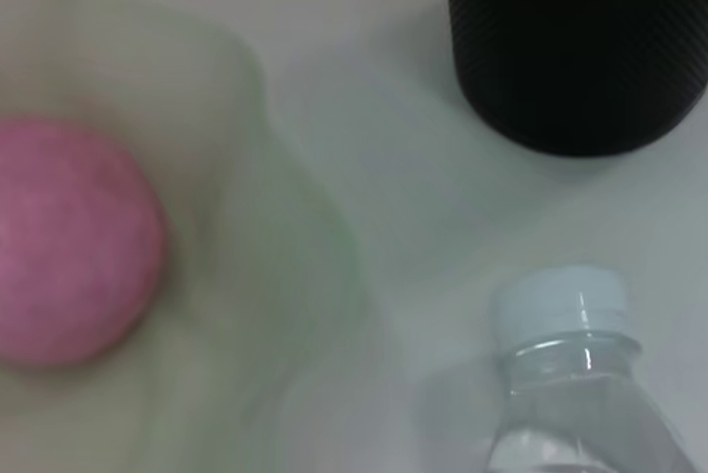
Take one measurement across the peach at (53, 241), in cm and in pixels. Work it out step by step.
True size ≈ 6.3 cm
Opposite edges: (53, 122), (53, 365)
Size in pixels = 365 − 122 = 243 px
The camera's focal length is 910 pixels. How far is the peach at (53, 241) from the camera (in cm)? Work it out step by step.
Depth = focal length × true size / size in pixels = 910 × 6.3 / 243 = 23.6 cm
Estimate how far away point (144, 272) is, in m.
0.24
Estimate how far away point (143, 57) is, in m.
0.25
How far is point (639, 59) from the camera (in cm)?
23.1
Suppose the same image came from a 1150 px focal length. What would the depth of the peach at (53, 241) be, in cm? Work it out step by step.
Depth = focal length × true size / size in pixels = 1150 × 6.3 / 243 = 29.8 cm
